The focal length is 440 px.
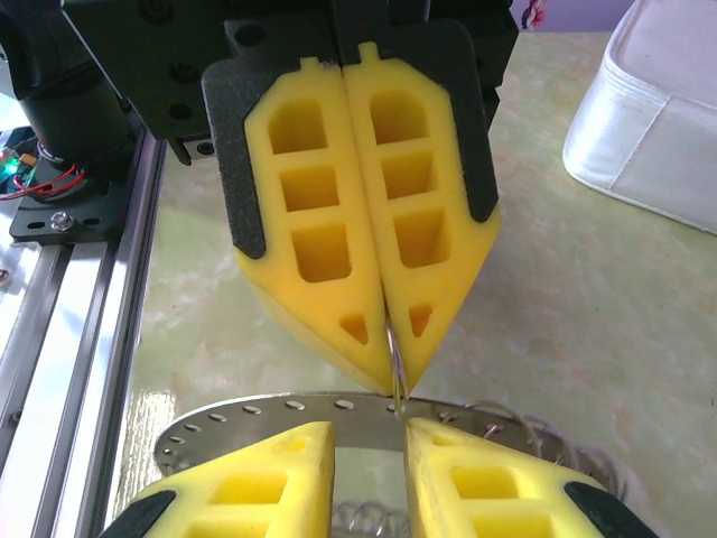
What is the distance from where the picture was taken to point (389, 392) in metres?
0.08

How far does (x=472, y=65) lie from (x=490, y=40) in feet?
0.13

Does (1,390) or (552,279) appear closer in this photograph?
(1,390)

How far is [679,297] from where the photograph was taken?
11.96 inches

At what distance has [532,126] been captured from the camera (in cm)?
43.1

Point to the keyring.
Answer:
(396, 370)

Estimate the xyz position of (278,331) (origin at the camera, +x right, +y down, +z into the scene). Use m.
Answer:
(-0.051, 0.037, 0.266)

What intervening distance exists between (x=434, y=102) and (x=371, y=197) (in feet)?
0.07

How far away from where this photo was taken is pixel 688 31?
36.5 centimetres

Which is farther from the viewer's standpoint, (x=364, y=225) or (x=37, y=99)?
(x=37, y=99)

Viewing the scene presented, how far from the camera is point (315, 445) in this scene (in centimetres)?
7.8

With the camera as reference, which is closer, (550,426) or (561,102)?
(550,426)

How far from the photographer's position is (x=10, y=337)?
0.826ft

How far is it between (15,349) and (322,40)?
267 millimetres

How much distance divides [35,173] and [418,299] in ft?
1.19

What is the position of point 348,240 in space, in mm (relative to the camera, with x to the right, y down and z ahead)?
(-2, -5, 82)

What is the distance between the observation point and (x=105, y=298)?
0.28 m

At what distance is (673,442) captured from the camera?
23.8cm
